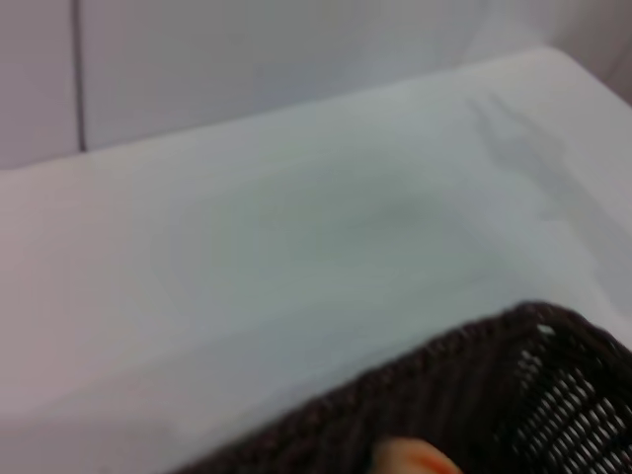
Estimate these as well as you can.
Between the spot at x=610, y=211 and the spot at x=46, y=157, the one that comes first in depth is the spot at x=46, y=157.
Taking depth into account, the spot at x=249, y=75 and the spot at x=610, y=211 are 42 centimetres apart.
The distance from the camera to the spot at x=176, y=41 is 53 centimetres.
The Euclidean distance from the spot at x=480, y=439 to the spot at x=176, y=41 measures 42 centimetres.
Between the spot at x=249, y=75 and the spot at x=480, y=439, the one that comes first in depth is the spot at x=480, y=439.
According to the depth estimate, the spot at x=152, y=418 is 43 centimetres from the camera.
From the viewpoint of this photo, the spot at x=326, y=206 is 59 centimetres away.
